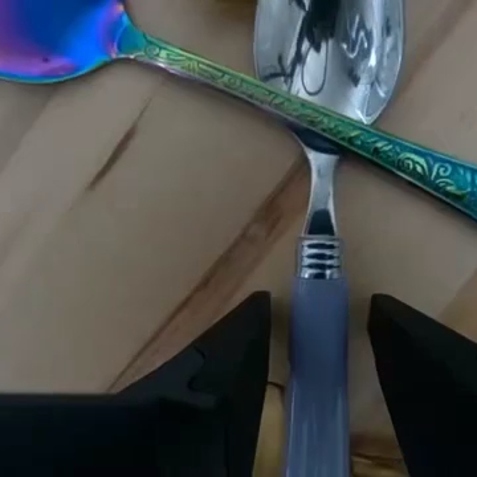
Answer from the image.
<question>Making a two-panel strip of the iridescent spoon at <25, 40> and the silver spoon at <329, 41> arranged as they are in the photo, which panel goes on the left, the iridescent spoon at <25, 40> or the silver spoon at <329, 41>? Answer in JSON.</question>
<answer>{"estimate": "the iridescent spoon"}</answer>
<question>Which would a vertical shutter slit moving right-to-left across the frame expose first, the silver spoon at <329, 41> or the iridescent spoon at <25, 40>? Answer in JSON.</question>
<answer>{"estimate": "the silver spoon"}</answer>
